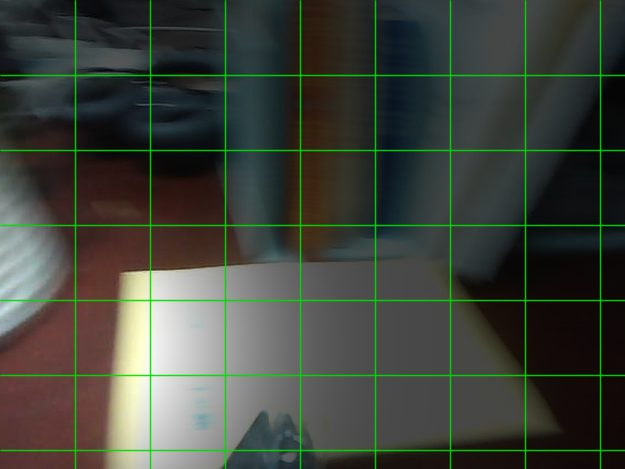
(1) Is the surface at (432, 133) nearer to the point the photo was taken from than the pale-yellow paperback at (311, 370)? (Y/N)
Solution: N.
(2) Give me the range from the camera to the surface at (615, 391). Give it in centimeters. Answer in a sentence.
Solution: The camera is 26.6 cm from the surface at (615, 391).
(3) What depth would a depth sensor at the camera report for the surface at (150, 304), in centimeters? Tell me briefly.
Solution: Approximately 28.9 cm.
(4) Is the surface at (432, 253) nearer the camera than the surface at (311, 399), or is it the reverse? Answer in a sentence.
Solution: That would be the surface at (311, 399).
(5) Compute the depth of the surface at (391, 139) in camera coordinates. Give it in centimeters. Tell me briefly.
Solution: About 32.8 cm.
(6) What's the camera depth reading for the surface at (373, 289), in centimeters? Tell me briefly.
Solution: Close to 31.7 cm.
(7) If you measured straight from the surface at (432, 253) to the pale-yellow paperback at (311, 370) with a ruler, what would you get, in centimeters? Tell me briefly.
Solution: ~13.9 cm
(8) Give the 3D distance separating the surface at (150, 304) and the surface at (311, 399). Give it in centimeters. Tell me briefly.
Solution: About 10.9 cm, straight-line.
